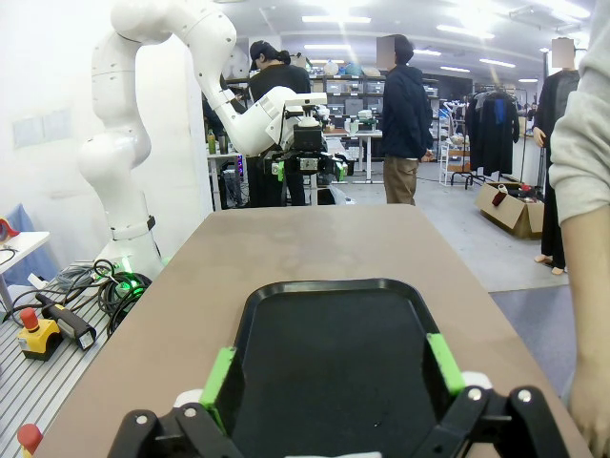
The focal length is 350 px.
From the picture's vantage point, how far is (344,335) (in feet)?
1.404

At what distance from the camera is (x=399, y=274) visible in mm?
575

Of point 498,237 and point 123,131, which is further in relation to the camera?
point 498,237

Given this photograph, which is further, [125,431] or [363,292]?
[363,292]

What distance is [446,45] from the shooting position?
5.032 metres

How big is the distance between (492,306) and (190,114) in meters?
1.700

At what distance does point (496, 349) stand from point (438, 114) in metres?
5.864

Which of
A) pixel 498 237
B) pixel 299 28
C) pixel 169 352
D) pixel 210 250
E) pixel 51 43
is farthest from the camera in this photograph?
pixel 299 28

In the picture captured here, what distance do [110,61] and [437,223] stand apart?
3.067m

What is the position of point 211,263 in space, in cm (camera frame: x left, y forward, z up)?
(17.0, 65.8, -4.6)

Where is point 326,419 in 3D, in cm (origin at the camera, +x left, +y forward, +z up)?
(-2.7, 30.7, -17.4)

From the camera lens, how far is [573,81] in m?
1.506

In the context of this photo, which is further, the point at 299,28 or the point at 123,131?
the point at 299,28

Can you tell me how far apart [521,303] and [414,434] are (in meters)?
2.005

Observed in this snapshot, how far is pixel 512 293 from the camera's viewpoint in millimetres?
1936

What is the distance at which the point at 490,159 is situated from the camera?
3583mm

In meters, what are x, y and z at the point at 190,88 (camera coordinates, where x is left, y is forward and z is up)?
(0.578, 1.669, 0.805)

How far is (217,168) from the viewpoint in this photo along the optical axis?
10.453 feet

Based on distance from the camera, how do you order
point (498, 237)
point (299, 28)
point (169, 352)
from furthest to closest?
point (299, 28) → point (498, 237) → point (169, 352)

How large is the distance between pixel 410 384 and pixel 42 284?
4.737 feet

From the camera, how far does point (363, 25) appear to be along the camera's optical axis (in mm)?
4660

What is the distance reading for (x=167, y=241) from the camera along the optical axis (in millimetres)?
1973

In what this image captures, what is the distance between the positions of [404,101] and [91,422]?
2282 mm
